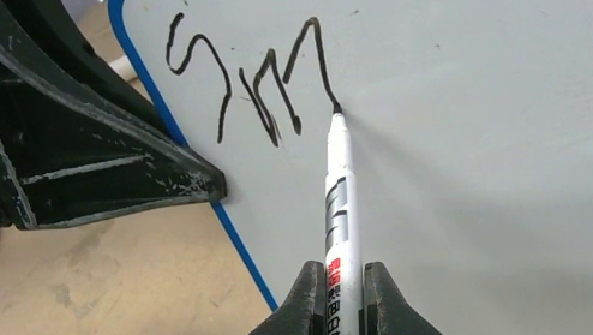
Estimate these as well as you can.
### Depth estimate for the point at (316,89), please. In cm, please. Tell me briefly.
The depth is 18.8 centimetres.

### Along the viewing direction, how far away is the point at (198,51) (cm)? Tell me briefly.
Roughly 20.3 centimetres from the viewpoint.

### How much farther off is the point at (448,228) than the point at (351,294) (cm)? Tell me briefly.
7.1 centimetres, approximately.

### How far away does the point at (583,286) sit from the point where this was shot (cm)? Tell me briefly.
Around 17.8 centimetres.

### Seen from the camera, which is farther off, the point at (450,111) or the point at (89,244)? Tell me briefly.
The point at (89,244) is further.

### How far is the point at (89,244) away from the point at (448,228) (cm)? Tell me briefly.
Estimated: 39.1 centimetres.

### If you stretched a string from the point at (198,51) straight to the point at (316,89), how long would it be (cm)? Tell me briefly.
About 4.8 centimetres apart.

